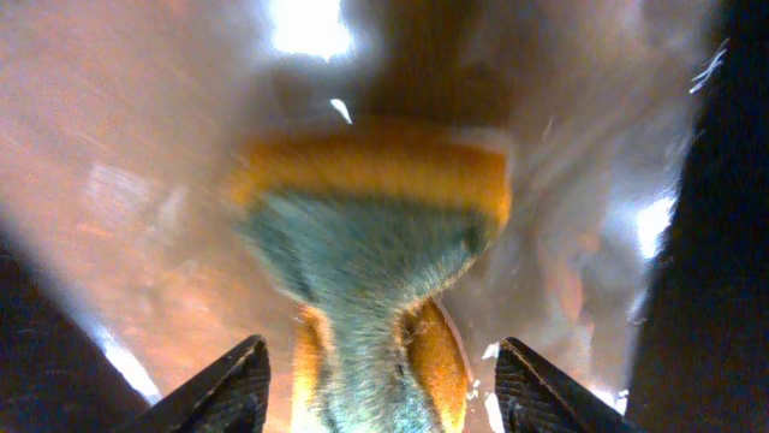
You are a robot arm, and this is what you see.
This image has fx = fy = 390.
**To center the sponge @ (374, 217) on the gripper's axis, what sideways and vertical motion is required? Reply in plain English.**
The alignment correction needed for the sponge @ (374, 217) in gripper coordinates is 0.1 inches to the left and 1.4 inches up.

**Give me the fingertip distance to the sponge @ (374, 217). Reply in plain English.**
The distance from the fingertips to the sponge @ (374, 217) is 1.4 inches.

